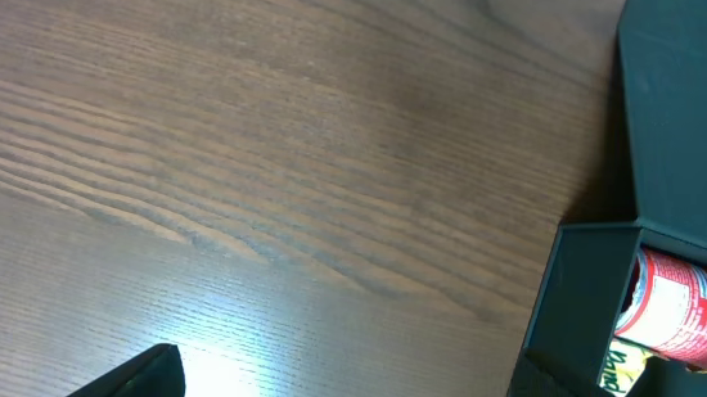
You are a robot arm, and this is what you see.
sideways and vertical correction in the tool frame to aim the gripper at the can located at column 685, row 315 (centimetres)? 20.8cm right / 9.0cm down.
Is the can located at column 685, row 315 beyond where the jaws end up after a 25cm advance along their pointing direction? No.
